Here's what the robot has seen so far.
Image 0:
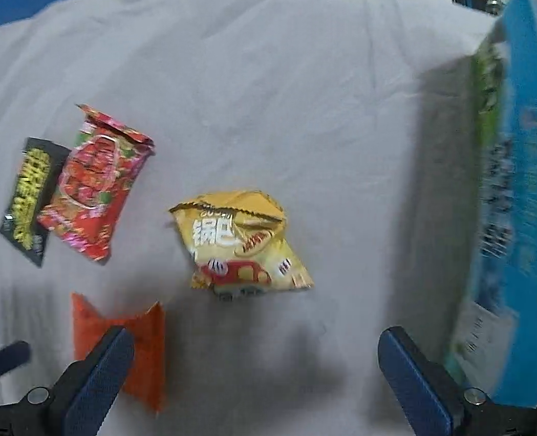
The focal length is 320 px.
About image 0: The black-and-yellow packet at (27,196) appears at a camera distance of 246 millimetres.
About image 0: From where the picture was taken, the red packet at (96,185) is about 214 millimetres away.
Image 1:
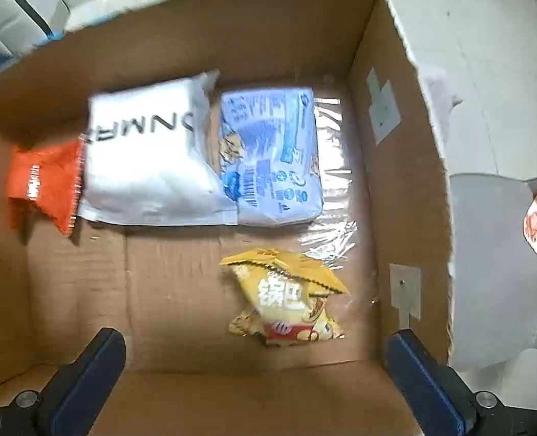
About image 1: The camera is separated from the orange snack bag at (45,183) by 206 millimetres.
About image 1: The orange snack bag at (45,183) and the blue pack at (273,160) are 181 millimetres apart.
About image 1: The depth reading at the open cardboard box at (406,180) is 167 millimetres.
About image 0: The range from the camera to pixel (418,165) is 193 millimetres.
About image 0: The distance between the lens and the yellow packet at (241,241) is 185 millimetres.
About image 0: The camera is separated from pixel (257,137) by 215 millimetres.
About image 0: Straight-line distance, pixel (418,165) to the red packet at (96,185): 232 millimetres.
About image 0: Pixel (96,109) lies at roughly 246 millimetres from the camera.
